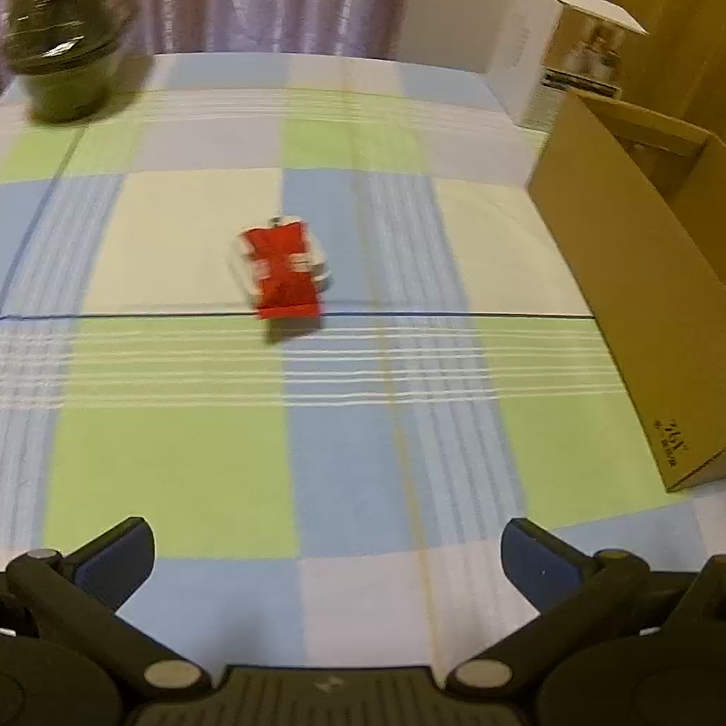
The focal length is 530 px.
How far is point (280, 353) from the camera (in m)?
0.355
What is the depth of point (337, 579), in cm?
27.9
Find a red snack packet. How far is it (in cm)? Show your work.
Location: (285, 282)
Opposite edges: (257, 278), (309, 268)
Span in the image = √((309 − 257)² + (278 − 268)²) = 53 px
Physical span ≈ 3.5 cm
Depth = focal length × physical span / span in the image = 530 × 3.5 / 53 = 35.0 cm
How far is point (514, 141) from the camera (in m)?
0.549
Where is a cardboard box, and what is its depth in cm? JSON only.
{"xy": [558, 38], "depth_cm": 45.8}
